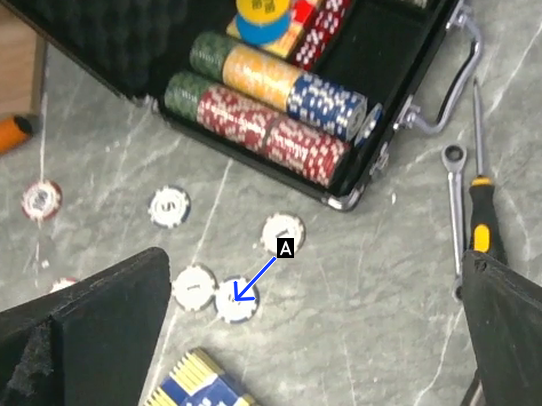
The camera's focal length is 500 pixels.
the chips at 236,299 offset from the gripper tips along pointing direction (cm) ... 12.7
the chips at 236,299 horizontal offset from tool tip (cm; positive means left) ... 7.7
